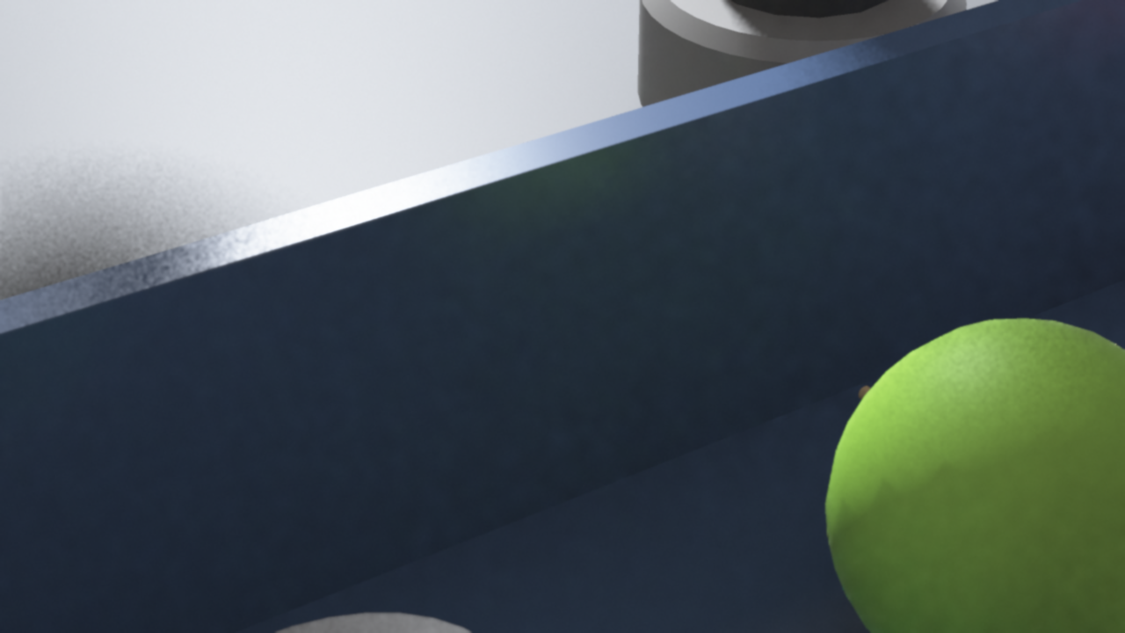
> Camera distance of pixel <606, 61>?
541 millimetres or so.
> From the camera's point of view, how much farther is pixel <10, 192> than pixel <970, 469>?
179 millimetres more distance.
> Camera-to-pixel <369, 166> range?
494 millimetres from the camera.
